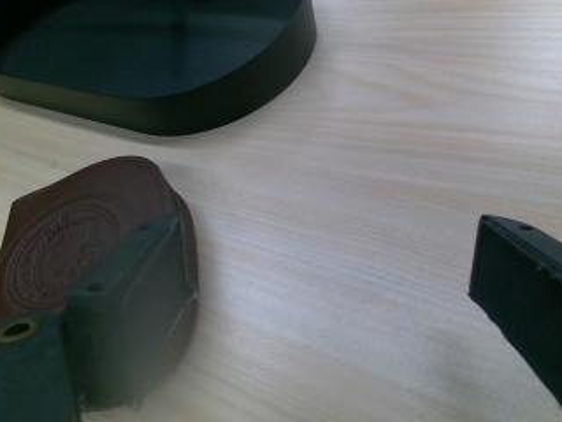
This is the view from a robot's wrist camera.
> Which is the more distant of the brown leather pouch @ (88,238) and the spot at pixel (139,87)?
spot at pixel (139,87)
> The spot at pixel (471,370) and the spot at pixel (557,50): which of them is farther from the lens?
spot at pixel (557,50)
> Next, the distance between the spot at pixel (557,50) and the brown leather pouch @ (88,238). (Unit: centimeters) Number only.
24.0
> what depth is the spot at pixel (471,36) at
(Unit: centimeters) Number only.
20.7
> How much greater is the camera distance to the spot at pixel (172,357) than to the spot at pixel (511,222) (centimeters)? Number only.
6.4
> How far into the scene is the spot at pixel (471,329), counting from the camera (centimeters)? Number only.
13.1
